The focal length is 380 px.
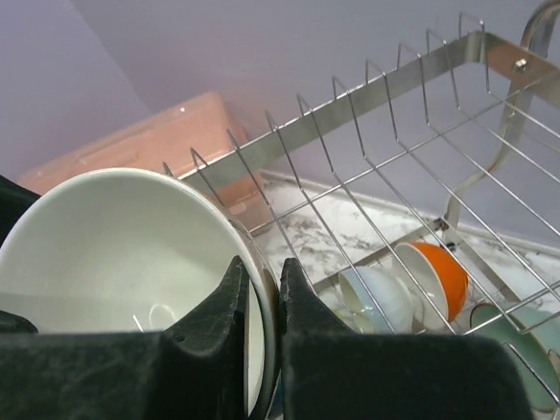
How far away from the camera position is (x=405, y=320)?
17.22 inches

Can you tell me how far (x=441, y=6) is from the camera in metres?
0.391

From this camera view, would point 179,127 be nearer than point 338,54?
No

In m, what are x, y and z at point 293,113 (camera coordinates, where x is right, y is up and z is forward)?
(0.024, 0.164, 0.643)

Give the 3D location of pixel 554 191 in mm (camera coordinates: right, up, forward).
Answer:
(364, 25, 486)

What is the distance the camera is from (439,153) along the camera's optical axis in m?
0.542

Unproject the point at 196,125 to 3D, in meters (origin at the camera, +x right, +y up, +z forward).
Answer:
(-0.139, 0.141, 0.631)

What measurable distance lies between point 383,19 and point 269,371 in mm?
440

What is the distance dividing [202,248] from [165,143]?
0.507 m

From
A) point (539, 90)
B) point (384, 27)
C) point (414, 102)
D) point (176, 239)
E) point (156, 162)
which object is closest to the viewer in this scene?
point (176, 239)

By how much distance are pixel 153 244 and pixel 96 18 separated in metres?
0.732

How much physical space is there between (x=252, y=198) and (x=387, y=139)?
0.234 metres

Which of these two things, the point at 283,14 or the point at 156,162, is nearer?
the point at 283,14

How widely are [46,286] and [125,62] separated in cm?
75.5

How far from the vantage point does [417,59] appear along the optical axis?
307 mm

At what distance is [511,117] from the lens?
1.053 feet

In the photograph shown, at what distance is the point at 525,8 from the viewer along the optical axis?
13.85 inches

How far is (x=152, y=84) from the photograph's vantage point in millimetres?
803

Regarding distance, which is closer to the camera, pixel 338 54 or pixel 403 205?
pixel 338 54

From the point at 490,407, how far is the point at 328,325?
0.052 meters

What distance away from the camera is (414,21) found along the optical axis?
417 mm

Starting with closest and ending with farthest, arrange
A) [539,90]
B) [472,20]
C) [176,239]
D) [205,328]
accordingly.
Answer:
[205,328]
[176,239]
[539,90]
[472,20]

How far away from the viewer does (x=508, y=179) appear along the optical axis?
20.20 inches
